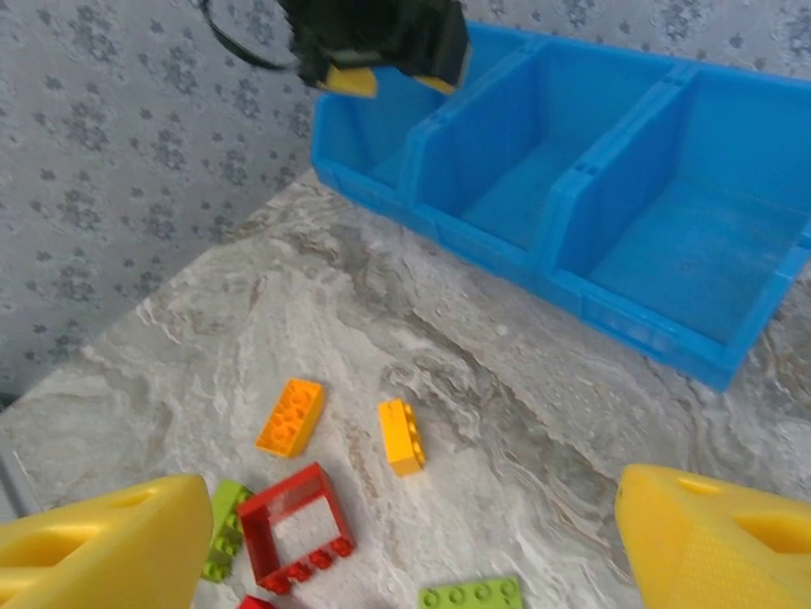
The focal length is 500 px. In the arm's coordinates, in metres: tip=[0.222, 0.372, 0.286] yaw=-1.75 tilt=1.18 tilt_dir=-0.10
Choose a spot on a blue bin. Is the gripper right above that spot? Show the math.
Blue bin: pixel (631, 184)
Where the gripper would land: below the image
Gap right in the image ≈ 0.159 m
Gap up in the image ≈ 0.319 m
Image right, in the arm's axes = (cos(yaw), sin(yaw)) = (cos(-1.75), sin(-1.75)) = (-0.178, -0.984)
Image up, in the arm's axes = (-sin(yaw), cos(yaw)) = (0.984, -0.178)
Move = gap right × image right + gap up × image up = 0.159 × (-0.178, -0.984) + 0.319 × (0.984, -0.178) = (0.286, -0.213) m
New position = tip + move = (0.222, 0.372) + (0.286, -0.213) = (0.508, 0.159) m
Length of the move = √(0.286² + (-0.213)²) = 0.357 m
Lined up (within 0.02 m)? 0.357 ≥ 0.02, so no
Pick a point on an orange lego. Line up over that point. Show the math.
Orange lego: pixel (285, 434)
Where the gripper would land: below the image
Gap right in the image ≈ -0.151 m
Gap up in the image ≈ 0.150 m
Image right, in the arm's axes = (cos(yaw), sin(yaw)) = (cos(-1.75), sin(-1.75)) = (-0.178, -0.984)
Image up, in the arm's axes = (-sin(yaw), cos(yaw)) = (0.984, -0.178)
Move = gap right × image right + gap up × image up = -0.151 × (-0.178, -0.984) + 0.150 × (0.984, -0.178) = (0.174, 0.122) m
New position = tip + move = (0.222, 0.372) + (0.174, 0.122) = (0.396, 0.494) m
Length of the move = √(0.174² + 0.122²) = 0.213 m
Lined up before the move (within 0.02 m)? 0.213 ≥ 0.02, so no
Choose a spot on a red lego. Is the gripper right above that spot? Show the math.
Red lego: pixel (283, 500)
Where the gripper would land: below the image
Gap right in the image ≈ -0.146 m
Gap up in the image ≈ 0.099 m
Image right, in the arm's axes = (cos(yaw), sin(yaw)) = (cos(-1.75), sin(-1.75)) = (-0.178, -0.984)
Image up, in the arm's axes = (-sin(yaw), cos(yaw)) = (0.984, -0.178)
Move = gap right × image right + gap up × image up = -0.146 × (-0.178, -0.984) + 0.099 × (0.984, -0.178) = (0.123, 0.126) m
New position = tip + move = (0.222, 0.372) + (0.123, 0.126) = (0.345, 0.498) m
Length of the move = √(0.123² + 0.126²) = 0.176 m
Lined up (within 0.02 m)? 0.176 ≥ 0.02, so no
